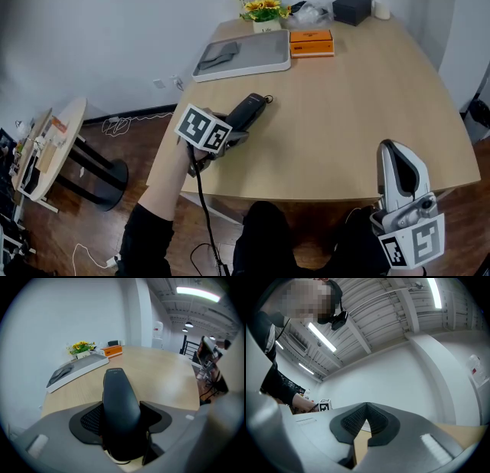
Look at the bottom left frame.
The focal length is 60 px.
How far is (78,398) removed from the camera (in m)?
0.146

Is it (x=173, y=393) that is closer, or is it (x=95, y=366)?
(x=173, y=393)

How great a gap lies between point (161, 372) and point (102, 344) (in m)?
0.626

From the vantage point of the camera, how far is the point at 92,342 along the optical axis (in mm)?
708

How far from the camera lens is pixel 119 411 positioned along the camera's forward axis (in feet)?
0.279

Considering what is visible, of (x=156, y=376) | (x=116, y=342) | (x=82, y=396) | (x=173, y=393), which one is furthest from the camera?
(x=116, y=342)

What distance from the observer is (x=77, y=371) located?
0.230 m

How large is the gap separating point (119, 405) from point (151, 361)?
1.012ft

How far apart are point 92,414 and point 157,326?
211.9 centimetres

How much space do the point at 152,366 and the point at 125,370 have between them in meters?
0.141

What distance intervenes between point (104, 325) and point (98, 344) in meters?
0.469

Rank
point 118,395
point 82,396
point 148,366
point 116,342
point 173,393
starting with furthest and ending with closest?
point 116,342, point 148,366, point 82,396, point 173,393, point 118,395

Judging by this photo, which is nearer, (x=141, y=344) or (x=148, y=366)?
(x=148, y=366)

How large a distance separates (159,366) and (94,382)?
300 millimetres

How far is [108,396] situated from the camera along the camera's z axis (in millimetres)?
103

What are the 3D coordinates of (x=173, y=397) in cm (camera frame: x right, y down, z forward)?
(13.8, 6.2, 12.1)

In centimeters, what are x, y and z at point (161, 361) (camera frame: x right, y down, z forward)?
(23.7, -8.3, 30.5)

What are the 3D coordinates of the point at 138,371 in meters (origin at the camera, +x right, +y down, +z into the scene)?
(0.068, -0.014, 0.235)

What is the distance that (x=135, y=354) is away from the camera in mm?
441

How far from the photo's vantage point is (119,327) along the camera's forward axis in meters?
0.874

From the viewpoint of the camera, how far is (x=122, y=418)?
0.250 feet

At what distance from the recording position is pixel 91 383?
0.197m

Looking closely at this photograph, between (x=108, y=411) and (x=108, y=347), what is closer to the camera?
(x=108, y=411)
